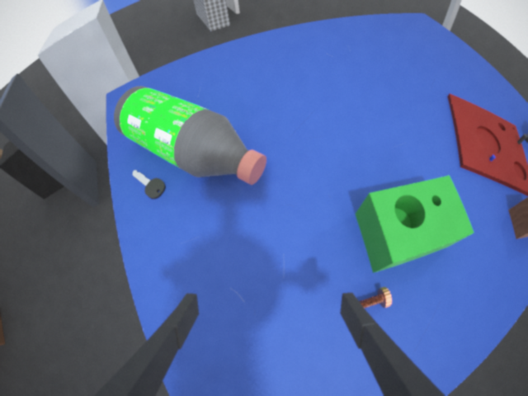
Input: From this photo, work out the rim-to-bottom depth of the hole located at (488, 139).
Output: Approx. 0.5cm
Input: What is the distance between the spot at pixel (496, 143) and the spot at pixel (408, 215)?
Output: Approx. 24.7cm
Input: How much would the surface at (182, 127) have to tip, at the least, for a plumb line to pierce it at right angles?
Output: Approx. 17 degrees
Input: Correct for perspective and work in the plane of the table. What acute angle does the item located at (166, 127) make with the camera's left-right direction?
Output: Approx. 32 degrees
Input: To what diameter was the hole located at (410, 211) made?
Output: Approx. 3.1cm
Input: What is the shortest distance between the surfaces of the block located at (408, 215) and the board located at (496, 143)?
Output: Approx. 7.9cm
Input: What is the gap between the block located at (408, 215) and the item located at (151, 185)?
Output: Approx. 20.6cm
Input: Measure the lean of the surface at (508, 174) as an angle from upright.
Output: Approx. 90 degrees
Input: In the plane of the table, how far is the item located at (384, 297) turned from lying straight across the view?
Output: Approx. 11 degrees
